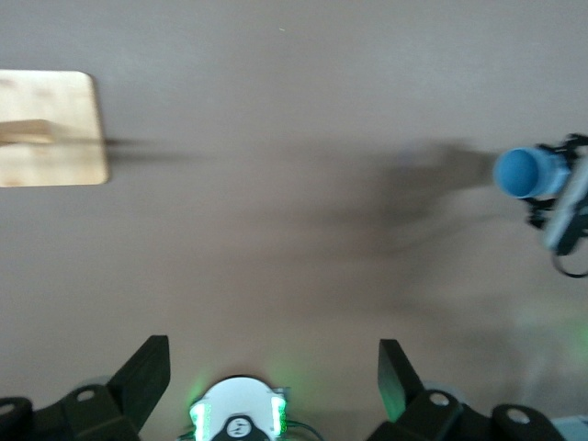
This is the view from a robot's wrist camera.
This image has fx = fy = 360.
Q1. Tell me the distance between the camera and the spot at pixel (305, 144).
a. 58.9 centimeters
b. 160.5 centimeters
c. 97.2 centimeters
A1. a

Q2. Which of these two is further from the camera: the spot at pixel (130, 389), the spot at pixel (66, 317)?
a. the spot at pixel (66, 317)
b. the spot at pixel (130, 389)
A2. a

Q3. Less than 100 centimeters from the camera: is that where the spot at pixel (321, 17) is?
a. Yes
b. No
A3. a

